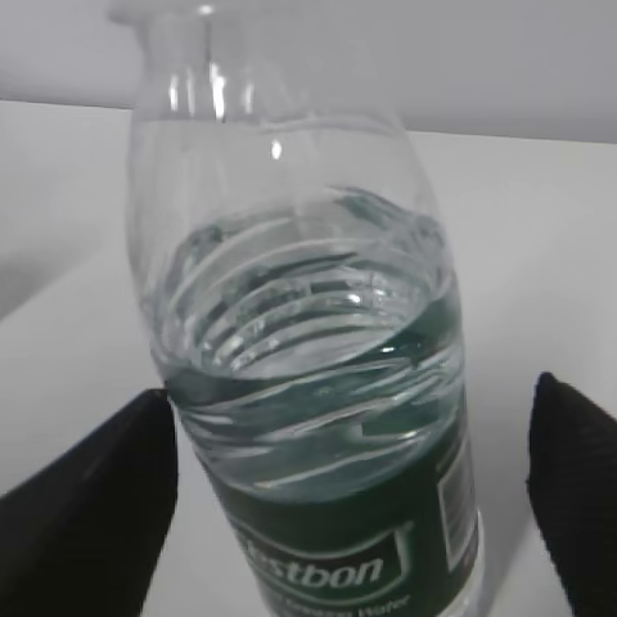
State the lateral offset of the bottle located at (295, 455) with respect to the gripper tips. (Unit: centimetres)

left by 1.0

distance camera the bottle located at (295, 455)
(Unit: centimetres) Digits only.

10.9

